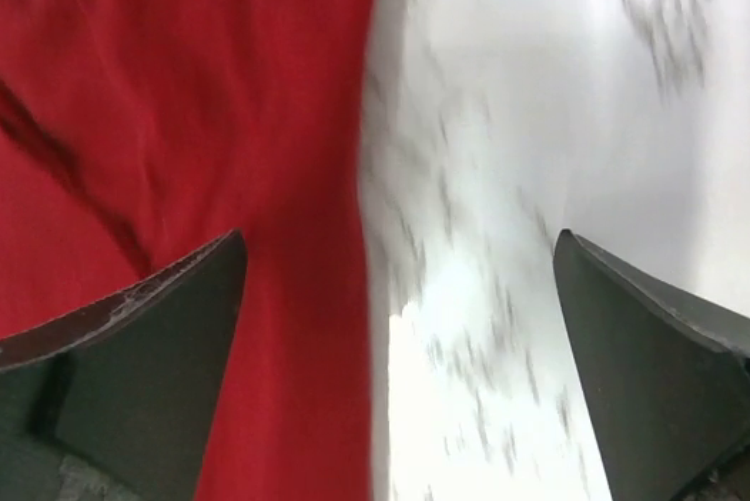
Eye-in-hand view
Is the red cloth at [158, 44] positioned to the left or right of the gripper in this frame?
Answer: left
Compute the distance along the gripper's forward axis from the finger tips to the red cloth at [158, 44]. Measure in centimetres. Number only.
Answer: 6.3
